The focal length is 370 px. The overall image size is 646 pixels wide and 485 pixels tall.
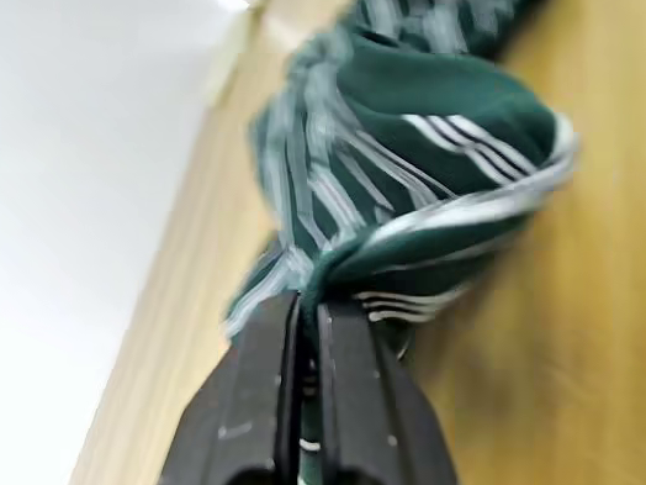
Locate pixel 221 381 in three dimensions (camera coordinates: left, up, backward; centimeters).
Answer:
(1.7, -2.4, -6.2)

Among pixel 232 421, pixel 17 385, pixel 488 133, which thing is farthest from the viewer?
pixel 17 385

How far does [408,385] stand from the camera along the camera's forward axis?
6.2 centimetres

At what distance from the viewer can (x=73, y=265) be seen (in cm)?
59.2

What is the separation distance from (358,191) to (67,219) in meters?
0.648

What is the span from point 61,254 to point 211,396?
665 millimetres

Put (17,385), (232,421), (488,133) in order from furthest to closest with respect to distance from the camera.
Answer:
(17,385), (488,133), (232,421)

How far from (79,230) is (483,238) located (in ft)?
2.244

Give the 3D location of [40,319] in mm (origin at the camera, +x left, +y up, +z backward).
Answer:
(437, -118, -551)

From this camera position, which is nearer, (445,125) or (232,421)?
(232,421)

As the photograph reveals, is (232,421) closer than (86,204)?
Yes

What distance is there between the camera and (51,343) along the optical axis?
1.817 ft

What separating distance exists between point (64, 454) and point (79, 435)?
3.1 cm

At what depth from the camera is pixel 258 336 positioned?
70 mm

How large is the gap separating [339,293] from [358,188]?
0.049 metres

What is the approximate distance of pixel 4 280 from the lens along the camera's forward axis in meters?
0.535

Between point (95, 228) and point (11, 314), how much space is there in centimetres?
17.6

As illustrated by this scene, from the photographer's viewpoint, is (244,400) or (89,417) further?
(89,417)

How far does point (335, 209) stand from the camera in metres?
0.130

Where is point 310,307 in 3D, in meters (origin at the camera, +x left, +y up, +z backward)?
(0.003, -0.015, -0.084)

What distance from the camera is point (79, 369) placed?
1.864 feet

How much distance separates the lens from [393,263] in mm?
90

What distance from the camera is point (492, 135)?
0.324ft
